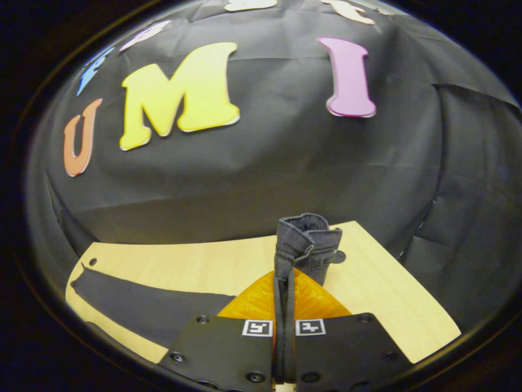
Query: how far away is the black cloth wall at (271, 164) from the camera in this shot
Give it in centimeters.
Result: Approximately 46.0 centimeters.
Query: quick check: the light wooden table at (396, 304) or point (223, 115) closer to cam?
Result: The light wooden table at (396, 304).
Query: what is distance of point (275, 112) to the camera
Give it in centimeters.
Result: 40.2 centimeters or so.
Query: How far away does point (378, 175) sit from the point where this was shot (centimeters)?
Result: Around 46.0 centimeters.
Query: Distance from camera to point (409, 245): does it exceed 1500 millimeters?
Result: No
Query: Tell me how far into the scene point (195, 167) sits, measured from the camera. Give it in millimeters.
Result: Point (195, 167) sits about 460 millimeters away.
